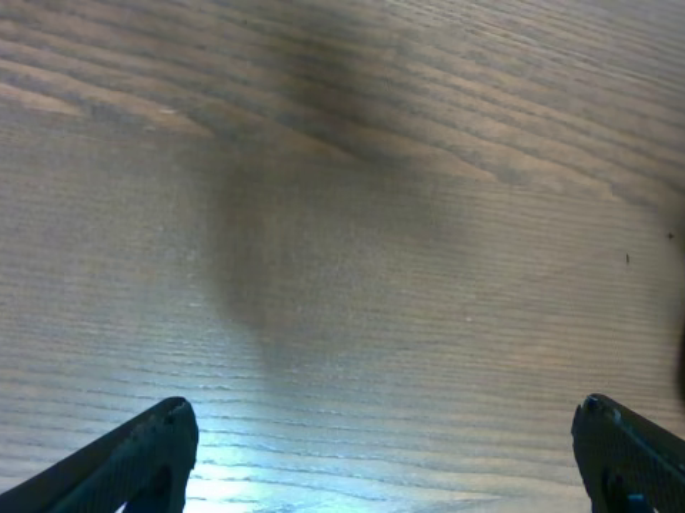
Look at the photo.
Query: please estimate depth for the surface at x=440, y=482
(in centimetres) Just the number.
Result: 24.6
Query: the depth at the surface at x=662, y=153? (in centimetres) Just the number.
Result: 29.2
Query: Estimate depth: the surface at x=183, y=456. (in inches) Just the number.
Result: 3.7
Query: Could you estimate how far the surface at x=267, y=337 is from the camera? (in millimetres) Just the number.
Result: 242
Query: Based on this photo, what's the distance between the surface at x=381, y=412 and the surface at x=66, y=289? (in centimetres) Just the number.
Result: 16.6
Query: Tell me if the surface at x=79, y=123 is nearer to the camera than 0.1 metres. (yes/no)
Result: no
